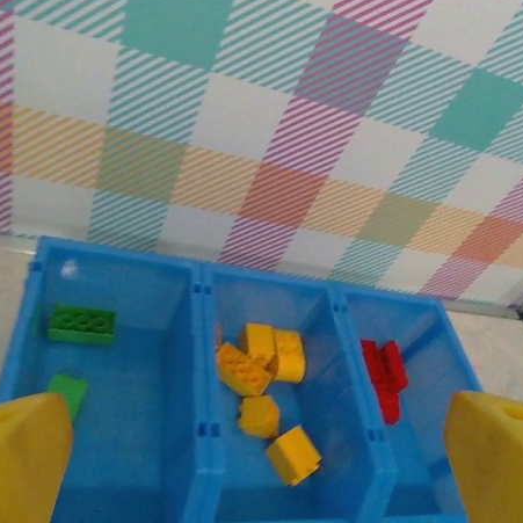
**Trading the positions of the yellow brick at 295,456 and the small green brick at 72,389, which of them, the yellow brick at 295,456 or the small green brick at 72,389, moves to the right?
A) the yellow brick
B) the small green brick**
B

**With left and right reversed by mistake, which of the small green brick at 72,389 or the yellow brick at 295,456 would be picked as 'the one on the left'?
A) the yellow brick
B) the small green brick**
A

